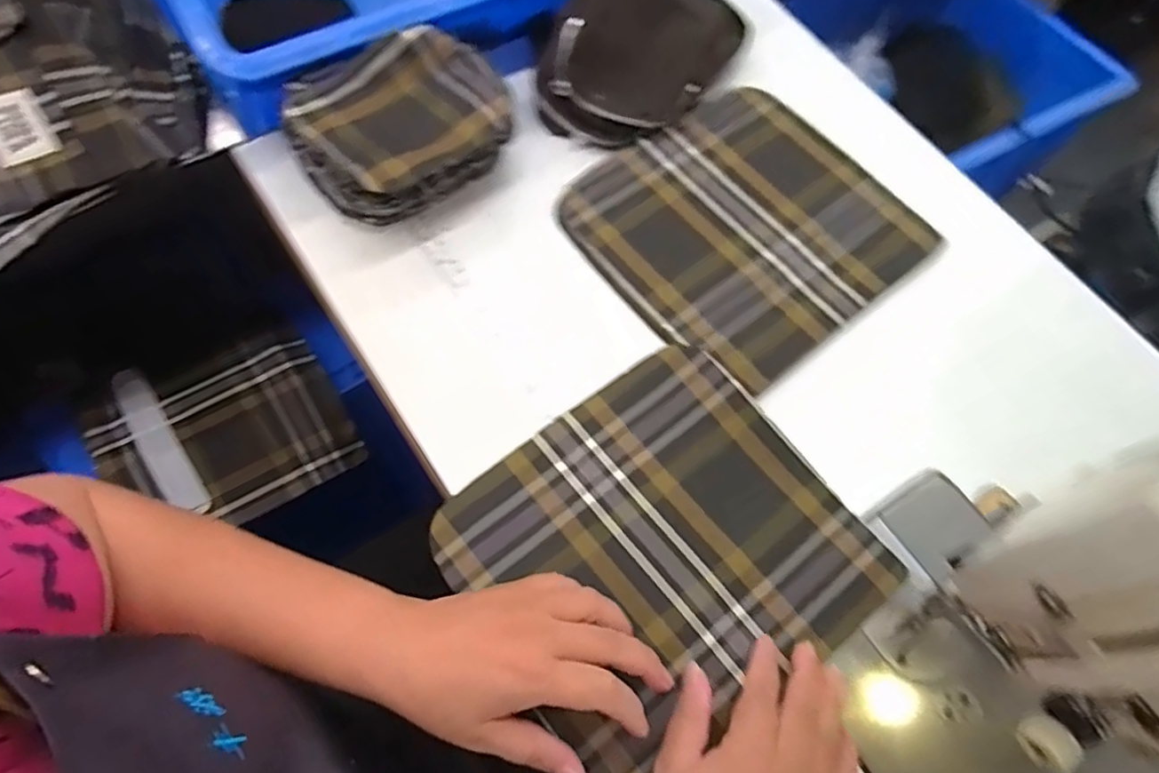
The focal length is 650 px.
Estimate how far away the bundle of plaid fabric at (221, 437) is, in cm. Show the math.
Edges: (101, 478), (323, 367)
Actual size ≈ 25.6 cm
Size in pixels = sqrt((323 - 101)^2 + (478 - 367)^2) = 248 px
Depth = focal length * actual size / size in pixels = 650 * 25.6 / 248 = 67.1 cm
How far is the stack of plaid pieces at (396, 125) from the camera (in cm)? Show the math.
Edges: (306, 175), (502, 78)
Actual size ≈ 17.3 cm
Size in pixels = sqrt((502 - 306)^2 + (175 - 78)^2) = 219 px
Depth = focal length * actual size / size in pixels = 650 * 17.3 / 219 = 51.3 cm
